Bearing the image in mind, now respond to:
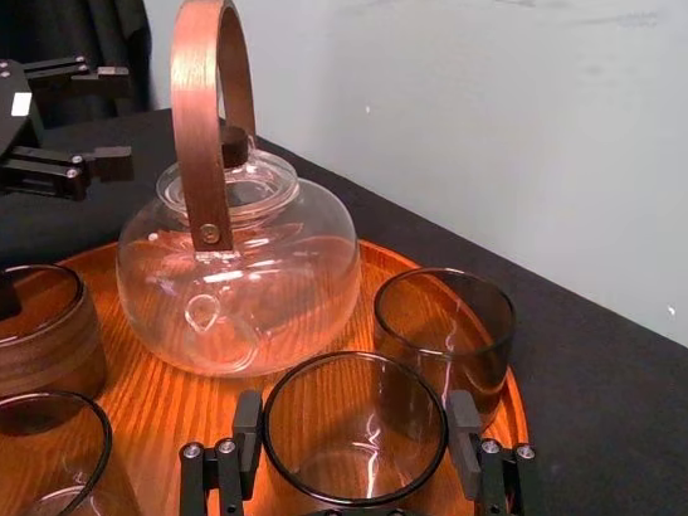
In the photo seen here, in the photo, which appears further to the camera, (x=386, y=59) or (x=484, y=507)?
(x=386, y=59)

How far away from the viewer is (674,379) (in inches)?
10.66

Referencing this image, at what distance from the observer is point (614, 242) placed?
0.318m

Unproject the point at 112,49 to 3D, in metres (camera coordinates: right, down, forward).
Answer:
(-0.390, -0.351, 0.824)

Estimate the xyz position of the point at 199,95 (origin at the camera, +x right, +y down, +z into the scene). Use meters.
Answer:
(-0.057, -0.065, 0.195)

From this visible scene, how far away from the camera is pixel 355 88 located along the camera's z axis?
18.44 inches

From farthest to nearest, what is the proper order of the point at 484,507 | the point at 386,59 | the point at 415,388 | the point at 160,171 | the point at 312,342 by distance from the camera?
the point at 160,171 > the point at 386,59 > the point at 312,342 > the point at 415,388 > the point at 484,507

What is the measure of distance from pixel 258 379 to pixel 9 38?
2.657 feet

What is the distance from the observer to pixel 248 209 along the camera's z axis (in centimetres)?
24.5

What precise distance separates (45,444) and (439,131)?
338 mm

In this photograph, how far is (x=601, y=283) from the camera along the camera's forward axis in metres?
0.334

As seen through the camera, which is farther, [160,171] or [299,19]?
[160,171]

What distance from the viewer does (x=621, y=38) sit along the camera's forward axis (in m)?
0.276

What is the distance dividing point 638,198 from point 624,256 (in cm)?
3.9

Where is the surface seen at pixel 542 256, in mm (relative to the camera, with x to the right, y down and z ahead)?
(146, -1, 364)

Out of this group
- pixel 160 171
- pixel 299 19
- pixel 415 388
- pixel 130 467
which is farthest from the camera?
pixel 160 171

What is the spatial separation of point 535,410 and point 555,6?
9.33 inches

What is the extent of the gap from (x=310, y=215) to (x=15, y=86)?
182 millimetres

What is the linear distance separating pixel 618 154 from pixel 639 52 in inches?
2.24

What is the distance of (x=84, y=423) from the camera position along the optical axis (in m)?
0.189

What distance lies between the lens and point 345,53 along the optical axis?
46.4 centimetres

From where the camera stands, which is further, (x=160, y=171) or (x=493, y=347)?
(x=160, y=171)

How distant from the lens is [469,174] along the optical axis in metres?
0.393
